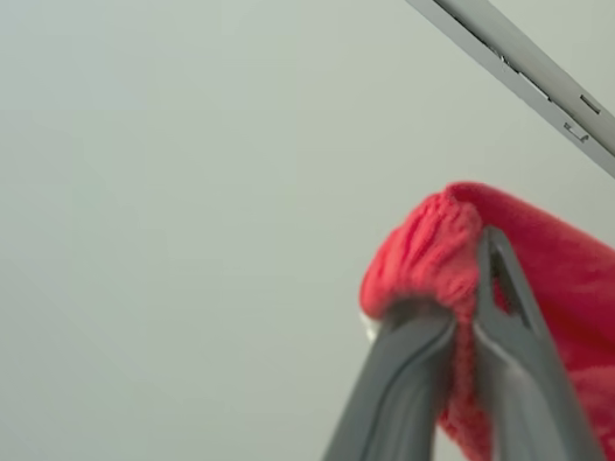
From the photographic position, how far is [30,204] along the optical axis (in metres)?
0.554

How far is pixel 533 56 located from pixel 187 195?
471 mm

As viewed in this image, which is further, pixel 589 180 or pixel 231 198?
pixel 589 180

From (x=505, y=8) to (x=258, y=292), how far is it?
1.586 feet

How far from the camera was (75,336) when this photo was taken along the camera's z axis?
21.37 inches

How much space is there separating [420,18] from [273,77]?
0.205 m

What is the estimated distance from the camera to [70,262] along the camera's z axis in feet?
1.815

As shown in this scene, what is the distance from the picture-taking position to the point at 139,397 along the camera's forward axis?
0.545 meters

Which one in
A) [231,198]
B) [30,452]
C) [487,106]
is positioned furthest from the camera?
[487,106]

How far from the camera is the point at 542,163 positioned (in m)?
0.690

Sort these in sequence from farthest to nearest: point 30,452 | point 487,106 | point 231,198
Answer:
point 487,106 > point 231,198 > point 30,452

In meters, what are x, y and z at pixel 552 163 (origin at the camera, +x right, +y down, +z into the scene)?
(0.316, -0.089, 0.693)

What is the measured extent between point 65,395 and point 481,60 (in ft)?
1.893

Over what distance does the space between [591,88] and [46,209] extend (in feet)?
2.152

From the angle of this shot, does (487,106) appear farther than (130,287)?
Yes

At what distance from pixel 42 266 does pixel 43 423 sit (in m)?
0.133

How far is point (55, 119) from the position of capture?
0.572m

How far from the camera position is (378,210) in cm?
63.0

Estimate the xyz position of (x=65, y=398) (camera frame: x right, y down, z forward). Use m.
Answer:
(-0.202, 0.144, 0.532)

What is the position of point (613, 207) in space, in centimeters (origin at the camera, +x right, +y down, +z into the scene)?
(40.9, -3.4, 69.8)

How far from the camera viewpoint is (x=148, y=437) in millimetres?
540

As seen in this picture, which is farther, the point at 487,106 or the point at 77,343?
the point at 487,106

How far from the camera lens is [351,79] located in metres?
0.655
